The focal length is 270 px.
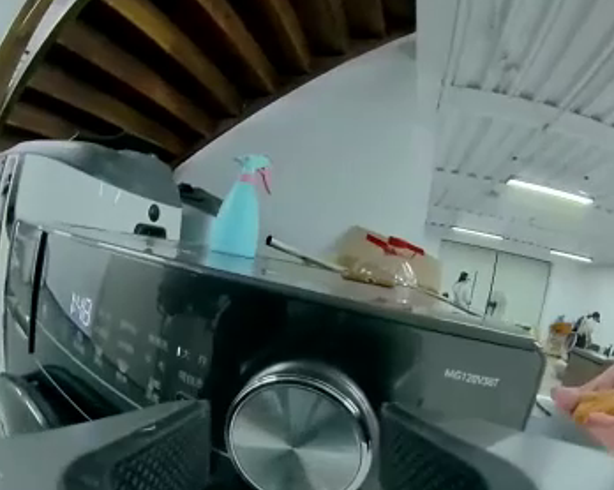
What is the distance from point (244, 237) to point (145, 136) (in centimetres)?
166.6

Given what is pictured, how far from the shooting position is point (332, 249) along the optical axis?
1.68m

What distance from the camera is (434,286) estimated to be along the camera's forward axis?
1.29 metres

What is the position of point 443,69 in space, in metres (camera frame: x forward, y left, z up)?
(1.675, -1.001, 1.303)

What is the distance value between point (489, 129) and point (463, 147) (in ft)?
1.84

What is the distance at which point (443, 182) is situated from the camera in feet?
13.89

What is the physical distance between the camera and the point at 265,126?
5.849 feet

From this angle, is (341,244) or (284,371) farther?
(341,244)

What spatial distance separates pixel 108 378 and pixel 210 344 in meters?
0.10

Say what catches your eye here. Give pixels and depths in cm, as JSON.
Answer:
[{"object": "dial", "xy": [300, 434], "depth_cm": 8.2}]

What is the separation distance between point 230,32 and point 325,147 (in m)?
0.88

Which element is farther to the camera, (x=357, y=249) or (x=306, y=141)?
(x=306, y=141)

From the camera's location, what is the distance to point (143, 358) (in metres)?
0.12

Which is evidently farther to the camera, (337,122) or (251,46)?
(337,122)

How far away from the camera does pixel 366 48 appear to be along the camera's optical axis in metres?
1.60

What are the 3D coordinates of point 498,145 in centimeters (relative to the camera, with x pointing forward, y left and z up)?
(277.4, -230.5, 124.4)

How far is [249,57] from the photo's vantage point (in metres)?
1.40

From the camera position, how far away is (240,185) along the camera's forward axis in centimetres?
44.9
